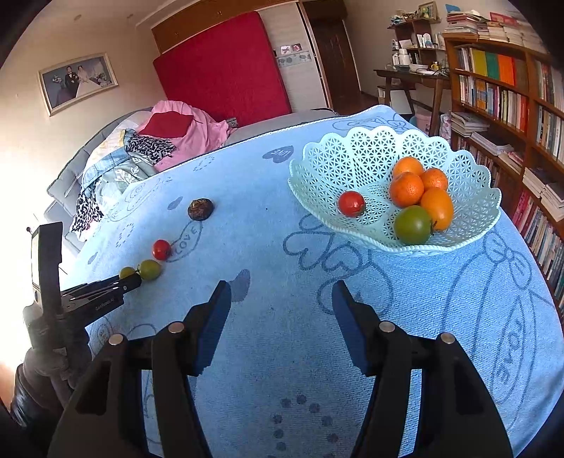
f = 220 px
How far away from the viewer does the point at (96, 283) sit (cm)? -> Roughly 20.6 cm.
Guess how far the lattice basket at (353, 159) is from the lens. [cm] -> Estimated at 26.1 cm.
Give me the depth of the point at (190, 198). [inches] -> About 14.6 in.
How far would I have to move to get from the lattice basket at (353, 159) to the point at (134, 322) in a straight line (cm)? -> It comes to 34.8 cm.
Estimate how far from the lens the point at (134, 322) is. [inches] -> About 8.1 in from the camera.
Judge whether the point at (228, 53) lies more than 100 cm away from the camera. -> yep
